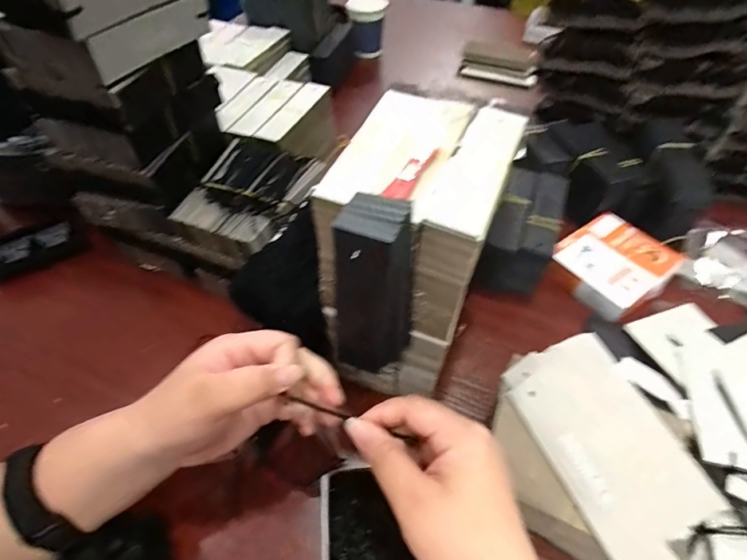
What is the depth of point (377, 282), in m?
0.231
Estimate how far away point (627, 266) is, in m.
0.445
